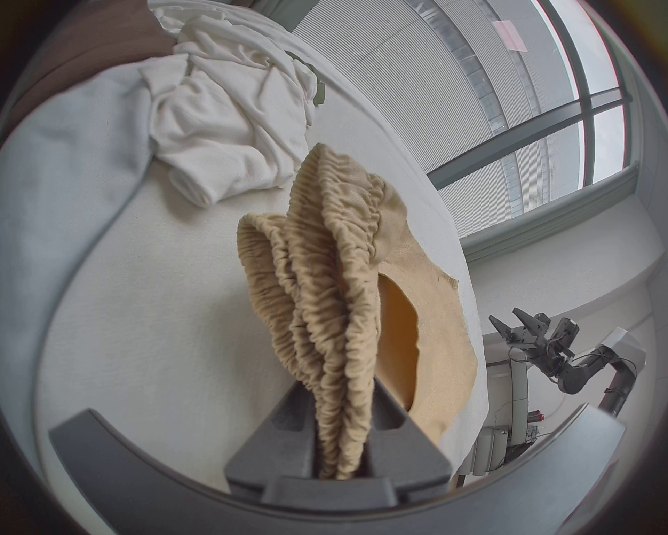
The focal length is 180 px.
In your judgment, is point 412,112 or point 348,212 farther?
point 412,112

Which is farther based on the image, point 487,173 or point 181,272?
point 487,173

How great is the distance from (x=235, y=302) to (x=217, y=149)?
0.087 m

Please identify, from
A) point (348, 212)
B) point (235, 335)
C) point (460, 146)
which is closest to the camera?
point (348, 212)

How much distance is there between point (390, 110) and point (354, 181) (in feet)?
4.093

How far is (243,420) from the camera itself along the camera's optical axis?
6.6cm

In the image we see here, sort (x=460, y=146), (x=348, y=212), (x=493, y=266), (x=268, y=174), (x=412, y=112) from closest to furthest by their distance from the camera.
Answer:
1. (x=348, y=212)
2. (x=268, y=174)
3. (x=412, y=112)
4. (x=460, y=146)
5. (x=493, y=266)

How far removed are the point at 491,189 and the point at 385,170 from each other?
140.9 cm

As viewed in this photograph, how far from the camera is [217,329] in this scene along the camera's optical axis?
0.248 feet

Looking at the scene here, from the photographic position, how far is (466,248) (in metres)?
1.454

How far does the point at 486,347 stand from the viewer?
68.26 inches

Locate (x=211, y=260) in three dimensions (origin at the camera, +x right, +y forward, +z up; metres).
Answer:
(-0.064, 0.084, 0.004)

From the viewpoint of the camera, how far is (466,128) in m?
0.842

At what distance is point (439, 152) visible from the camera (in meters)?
1.036

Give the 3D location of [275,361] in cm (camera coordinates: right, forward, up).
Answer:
(-3.2, 9.0, -5.2)

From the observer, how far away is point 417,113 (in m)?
0.837

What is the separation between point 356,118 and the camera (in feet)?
1.134

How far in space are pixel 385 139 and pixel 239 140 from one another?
1.700 ft

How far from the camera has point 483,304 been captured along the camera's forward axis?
1483 mm

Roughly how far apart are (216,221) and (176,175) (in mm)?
35

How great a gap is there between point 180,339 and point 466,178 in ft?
5.229

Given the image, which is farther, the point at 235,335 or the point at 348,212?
the point at 235,335

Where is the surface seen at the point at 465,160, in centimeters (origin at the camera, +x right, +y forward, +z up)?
(94.0, 98.8, 77.0)
